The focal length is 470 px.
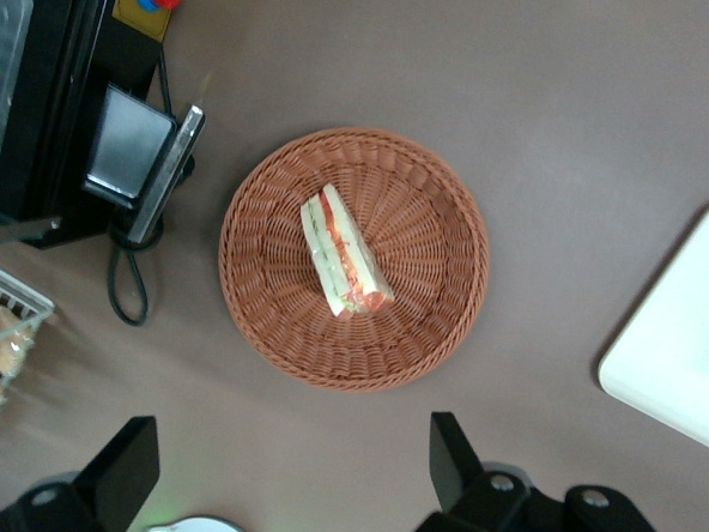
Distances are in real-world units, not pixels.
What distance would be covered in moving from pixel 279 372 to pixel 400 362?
0.163 m

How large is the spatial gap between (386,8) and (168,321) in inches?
17.66

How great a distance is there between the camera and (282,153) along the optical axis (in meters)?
0.480

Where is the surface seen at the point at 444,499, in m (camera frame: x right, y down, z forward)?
(0.025, 0.064, 0.126)

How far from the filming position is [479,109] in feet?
1.672

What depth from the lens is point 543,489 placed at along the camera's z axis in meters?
0.611

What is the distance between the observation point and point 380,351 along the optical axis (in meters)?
0.556

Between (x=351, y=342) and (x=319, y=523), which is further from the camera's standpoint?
(x=319, y=523)

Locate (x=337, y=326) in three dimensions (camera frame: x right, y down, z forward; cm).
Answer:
(-2.1, 7.3, 56.2)

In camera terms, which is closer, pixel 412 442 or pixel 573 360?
pixel 573 360

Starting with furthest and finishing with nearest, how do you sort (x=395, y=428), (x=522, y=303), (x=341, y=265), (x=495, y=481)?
(x=395, y=428)
(x=522, y=303)
(x=341, y=265)
(x=495, y=481)

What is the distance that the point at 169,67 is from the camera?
1.703ft

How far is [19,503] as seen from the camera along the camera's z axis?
0.098 meters

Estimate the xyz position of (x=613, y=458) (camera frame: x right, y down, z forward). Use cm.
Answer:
(33.6, 24.9, 59.4)

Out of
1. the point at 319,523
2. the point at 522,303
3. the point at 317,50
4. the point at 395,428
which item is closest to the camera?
the point at 317,50

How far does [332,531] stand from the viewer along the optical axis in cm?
64.6

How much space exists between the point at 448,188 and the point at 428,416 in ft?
0.983

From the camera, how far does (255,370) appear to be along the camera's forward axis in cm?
59.8

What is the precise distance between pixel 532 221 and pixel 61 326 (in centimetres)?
60.2

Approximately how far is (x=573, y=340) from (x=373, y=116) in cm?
36.0

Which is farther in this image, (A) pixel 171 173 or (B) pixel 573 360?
(B) pixel 573 360

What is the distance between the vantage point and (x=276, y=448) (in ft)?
2.042

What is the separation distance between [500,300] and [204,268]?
14.23 inches
